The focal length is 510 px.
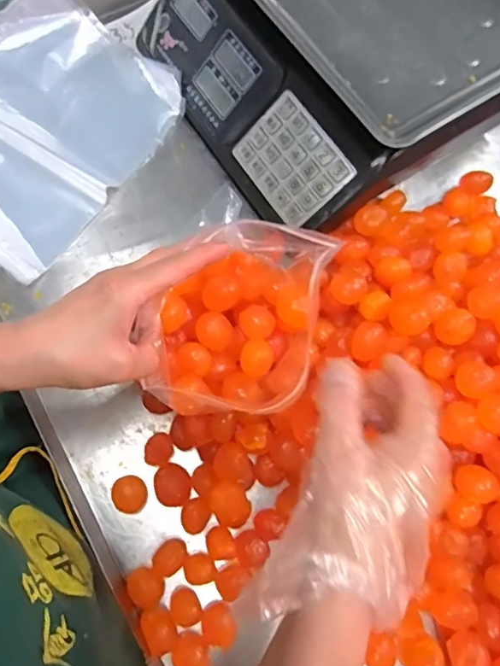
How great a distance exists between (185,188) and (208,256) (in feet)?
0.85

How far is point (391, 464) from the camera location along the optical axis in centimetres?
28.9

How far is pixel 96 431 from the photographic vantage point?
0.48 m

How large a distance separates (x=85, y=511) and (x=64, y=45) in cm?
53.2

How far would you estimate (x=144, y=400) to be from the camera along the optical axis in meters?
0.49

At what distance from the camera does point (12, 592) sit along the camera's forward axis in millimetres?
232

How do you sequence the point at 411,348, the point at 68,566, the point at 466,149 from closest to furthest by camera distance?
the point at 68,566, the point at 411,348, the point at 466,149

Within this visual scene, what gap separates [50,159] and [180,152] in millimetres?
146

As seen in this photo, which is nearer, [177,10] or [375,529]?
[375,529]

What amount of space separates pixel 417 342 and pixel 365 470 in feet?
0.75

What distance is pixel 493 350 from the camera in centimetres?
48.7

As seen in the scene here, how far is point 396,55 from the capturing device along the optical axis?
49.8cm

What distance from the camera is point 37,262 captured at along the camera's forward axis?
20.87 inches

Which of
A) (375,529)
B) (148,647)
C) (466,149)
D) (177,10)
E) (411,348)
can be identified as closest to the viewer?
(375,529)

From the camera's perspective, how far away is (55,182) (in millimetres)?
538

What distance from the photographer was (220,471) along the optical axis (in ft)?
1.45

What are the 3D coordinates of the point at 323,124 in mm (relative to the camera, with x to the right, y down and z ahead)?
(69, -203, 502)

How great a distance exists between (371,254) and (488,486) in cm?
23.2

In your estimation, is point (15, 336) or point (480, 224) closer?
point (15, 336)

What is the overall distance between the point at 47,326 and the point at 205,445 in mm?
219

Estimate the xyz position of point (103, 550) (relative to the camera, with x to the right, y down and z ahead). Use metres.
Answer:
(-0.132, 0.195, 0.445)

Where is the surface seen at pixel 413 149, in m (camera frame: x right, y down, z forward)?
(0.148, -0.169, 0.485)

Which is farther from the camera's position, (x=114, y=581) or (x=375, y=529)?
(x=114, y=581)
